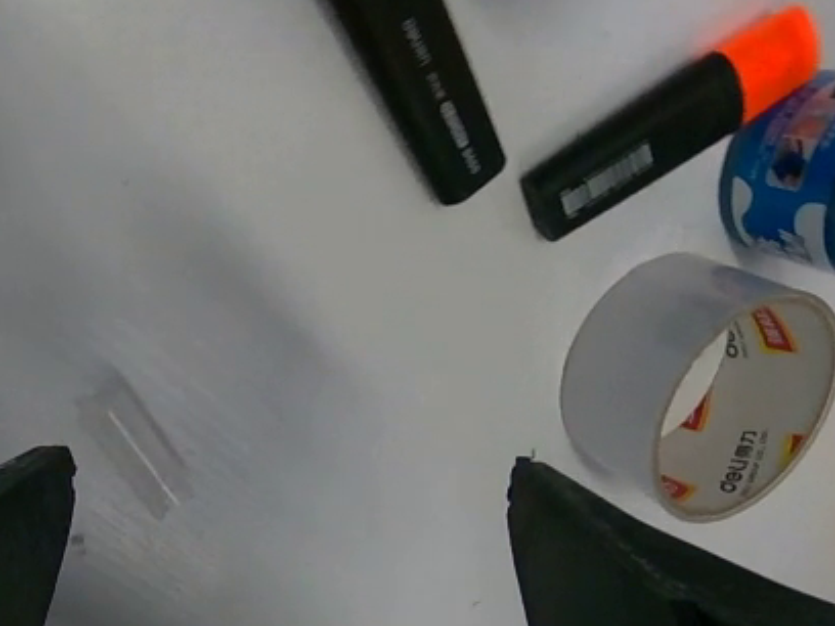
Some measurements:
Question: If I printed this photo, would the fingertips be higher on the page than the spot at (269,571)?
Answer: yes

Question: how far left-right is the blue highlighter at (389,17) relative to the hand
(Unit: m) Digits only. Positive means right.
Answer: +0.023

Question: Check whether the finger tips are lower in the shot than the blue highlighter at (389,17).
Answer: yes

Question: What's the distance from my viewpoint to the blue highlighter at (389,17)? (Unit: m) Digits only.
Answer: 0.194

